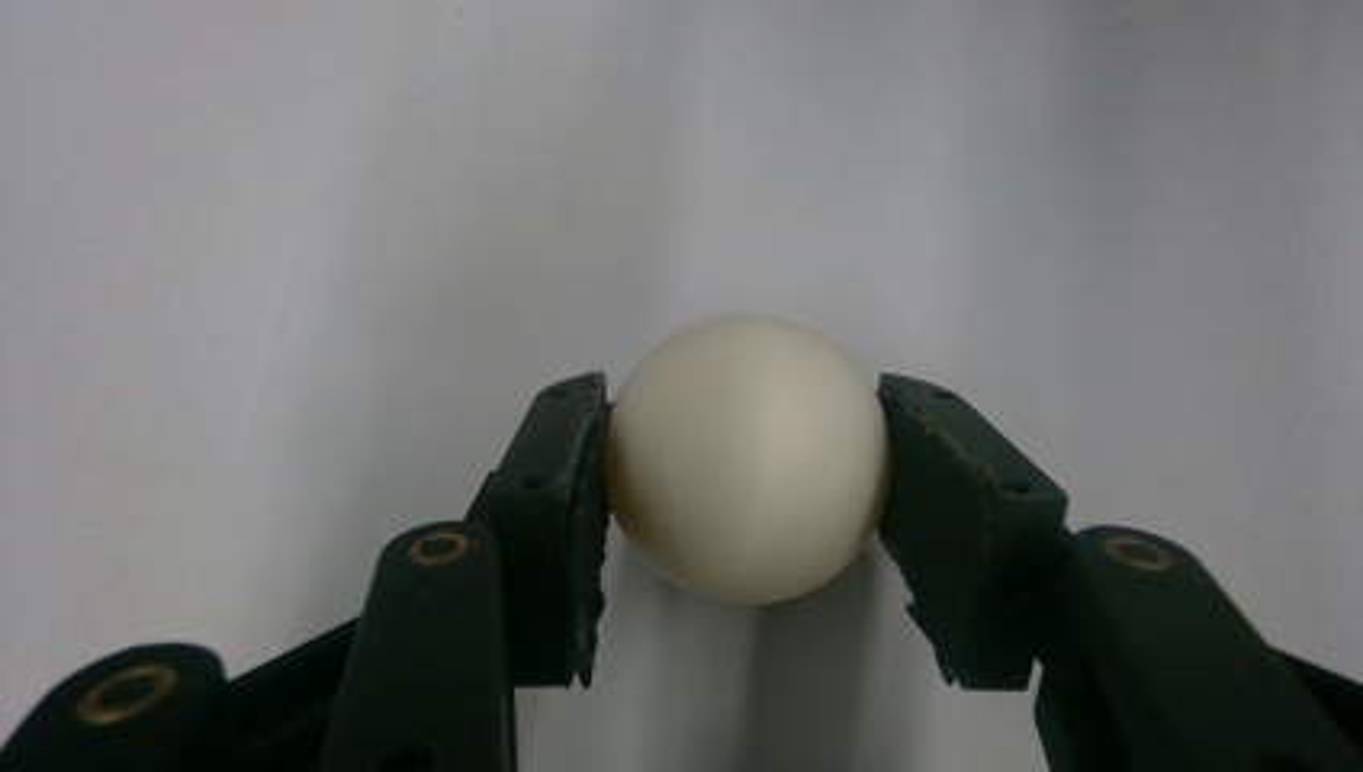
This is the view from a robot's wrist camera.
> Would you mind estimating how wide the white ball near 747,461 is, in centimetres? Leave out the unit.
3.4
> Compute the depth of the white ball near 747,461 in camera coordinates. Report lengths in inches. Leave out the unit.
3.0
